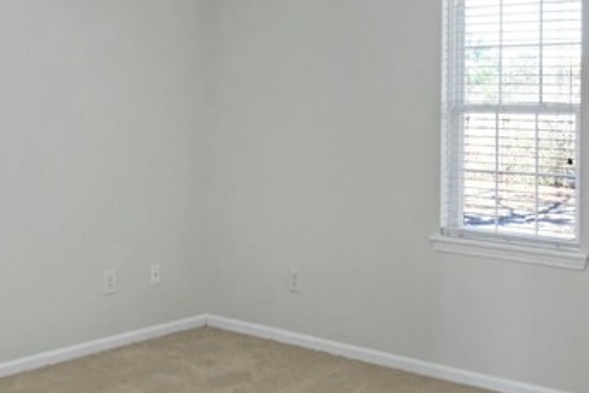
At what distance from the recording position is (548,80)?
371 cm

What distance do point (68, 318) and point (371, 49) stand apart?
2167 millimetres

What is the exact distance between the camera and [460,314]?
13.4ft

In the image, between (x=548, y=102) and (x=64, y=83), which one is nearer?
(x=548, y=102)

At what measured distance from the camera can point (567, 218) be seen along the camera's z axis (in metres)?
3.70

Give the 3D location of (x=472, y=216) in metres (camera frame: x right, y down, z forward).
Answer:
(0.88, 0.10, 4.05)

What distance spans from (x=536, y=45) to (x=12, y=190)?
2.68 meters

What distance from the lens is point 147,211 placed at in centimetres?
501

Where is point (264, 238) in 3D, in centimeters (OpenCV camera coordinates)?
(-17, 25, 499)

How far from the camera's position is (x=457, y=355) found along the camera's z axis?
161 inches

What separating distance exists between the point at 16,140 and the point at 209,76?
1.28 meters

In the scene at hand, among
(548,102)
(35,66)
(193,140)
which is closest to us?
(548,102)

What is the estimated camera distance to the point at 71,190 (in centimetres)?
464

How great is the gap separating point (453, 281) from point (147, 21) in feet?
7.60

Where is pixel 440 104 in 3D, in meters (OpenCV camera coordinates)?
(0.72, -0.46, 4.08)

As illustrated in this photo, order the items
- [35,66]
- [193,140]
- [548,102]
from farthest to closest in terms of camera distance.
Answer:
[193,140], [35,66], [548,102]

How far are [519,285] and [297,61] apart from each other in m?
1.81

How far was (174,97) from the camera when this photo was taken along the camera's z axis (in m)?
5.10

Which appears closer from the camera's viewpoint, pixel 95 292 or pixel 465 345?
pixel 465 345

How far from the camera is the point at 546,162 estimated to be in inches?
148

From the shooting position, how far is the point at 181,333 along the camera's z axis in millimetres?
5142

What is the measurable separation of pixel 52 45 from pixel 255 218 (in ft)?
4.82

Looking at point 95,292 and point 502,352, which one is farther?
point 95,292
